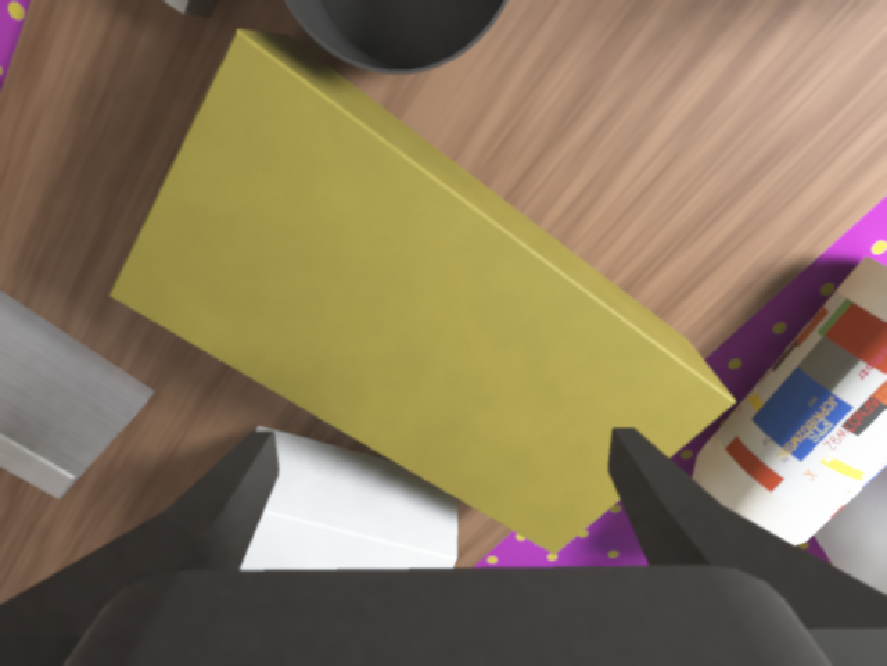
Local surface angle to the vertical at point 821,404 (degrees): 39 deg
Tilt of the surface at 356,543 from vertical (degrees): 89 deg
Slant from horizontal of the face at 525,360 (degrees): 0 deg
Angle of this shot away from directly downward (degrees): 27 deg
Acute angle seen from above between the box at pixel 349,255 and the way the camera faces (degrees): 58 deg
